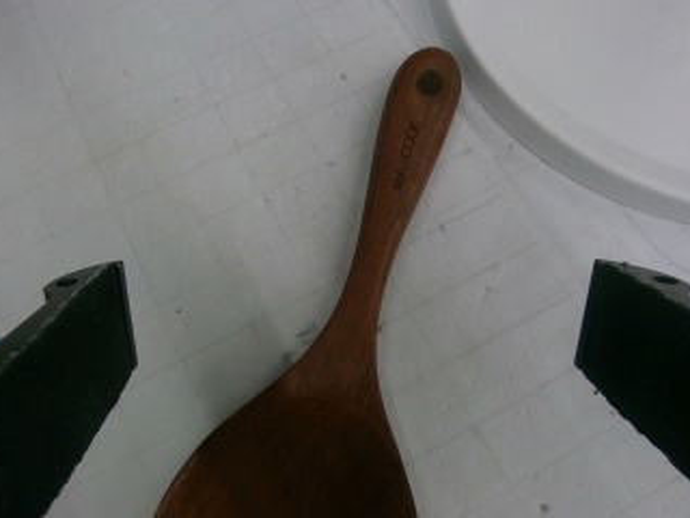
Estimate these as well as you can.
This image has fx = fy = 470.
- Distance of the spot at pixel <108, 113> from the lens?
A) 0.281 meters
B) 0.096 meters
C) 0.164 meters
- C) 0.164 meters
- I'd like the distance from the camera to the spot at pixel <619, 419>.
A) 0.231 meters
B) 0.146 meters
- B) 0.146 meters
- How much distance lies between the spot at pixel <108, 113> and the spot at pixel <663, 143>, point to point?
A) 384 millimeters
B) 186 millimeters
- B) 186 millimeters
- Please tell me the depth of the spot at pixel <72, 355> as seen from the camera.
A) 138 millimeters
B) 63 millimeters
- B) 63 millimeters
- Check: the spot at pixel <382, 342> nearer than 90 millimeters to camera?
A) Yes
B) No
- B) No
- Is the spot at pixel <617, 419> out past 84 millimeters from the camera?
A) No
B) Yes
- B) Yes
